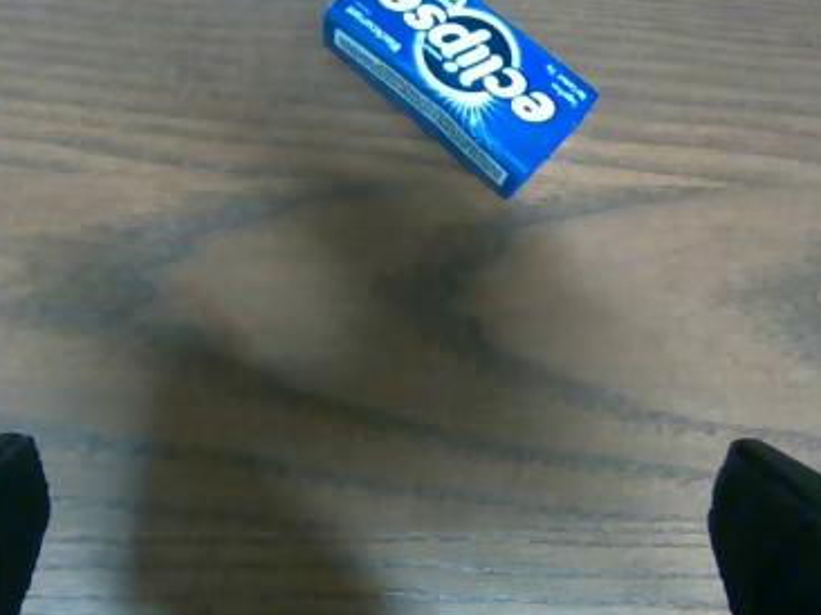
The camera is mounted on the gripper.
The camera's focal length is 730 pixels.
From the tips of the fingers, how far forward along the approach axis is the blue Eclipse gum box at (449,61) in centimetres? No need to be exact. Number only.
14
What's the planar correction from the current tool axis to the blue Eclipse gum box in centimetres? No need to be exact. Number only. Positive means right and down.
[+2, -2]
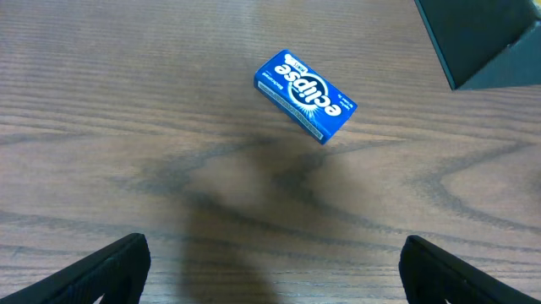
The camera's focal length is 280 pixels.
From the tips of the fingers, how far forward along the approach axis is the blue rectangular Eclipse mint box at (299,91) in centimetres? No need to be exact. Number only.
14
What's the planar correction from the current tool axis to the blue rectangular Eclipse mint box in centimetres? No need to be exact. Number only. Use signs: + is right and down.
[+2, -2]
